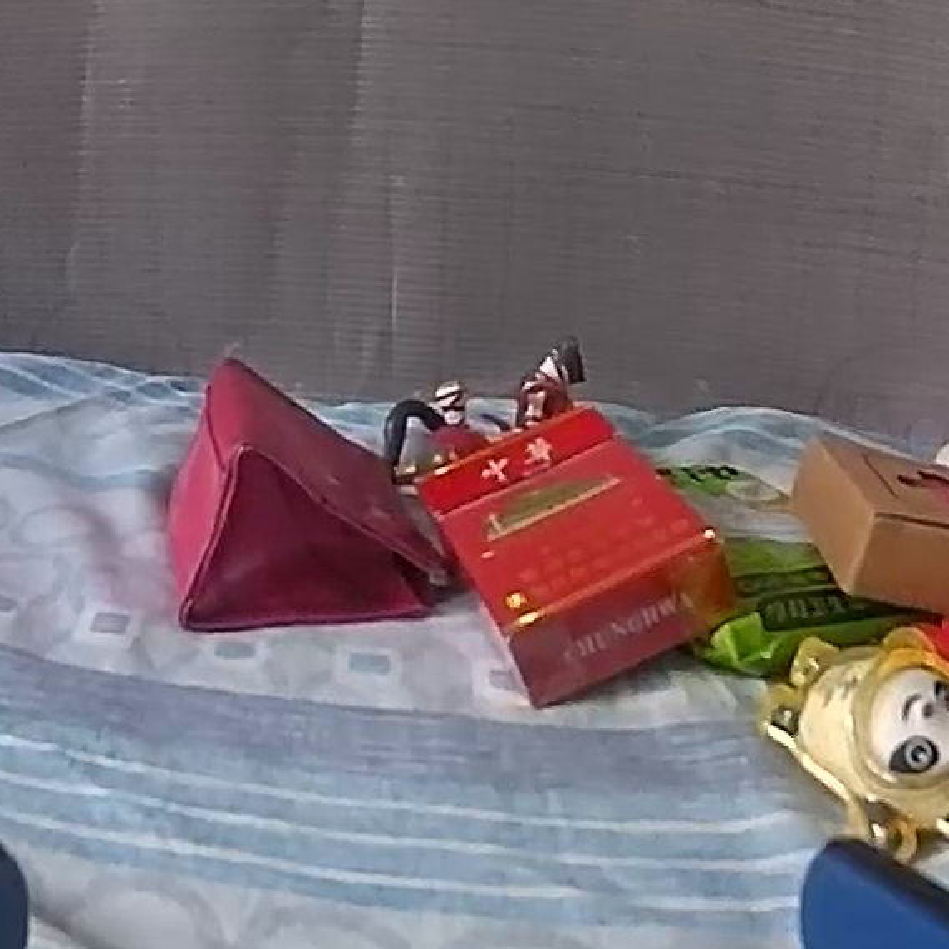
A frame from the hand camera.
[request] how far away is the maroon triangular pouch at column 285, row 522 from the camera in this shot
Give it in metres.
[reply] about 0.31m
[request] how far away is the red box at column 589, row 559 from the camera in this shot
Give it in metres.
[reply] about 0.28m
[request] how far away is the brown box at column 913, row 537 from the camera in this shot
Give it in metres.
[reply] about 0.28m
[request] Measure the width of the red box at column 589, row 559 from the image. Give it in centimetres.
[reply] about 5cm
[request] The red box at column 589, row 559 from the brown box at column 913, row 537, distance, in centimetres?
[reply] about 8cm
